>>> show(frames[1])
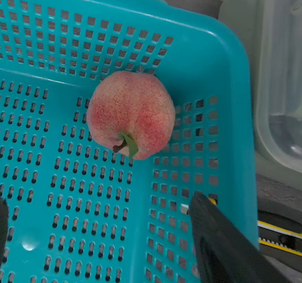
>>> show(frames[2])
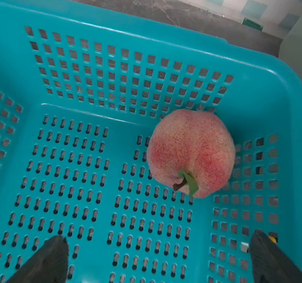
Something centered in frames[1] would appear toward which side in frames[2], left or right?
right
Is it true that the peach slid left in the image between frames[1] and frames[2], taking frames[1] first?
no
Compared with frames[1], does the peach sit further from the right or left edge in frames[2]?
left
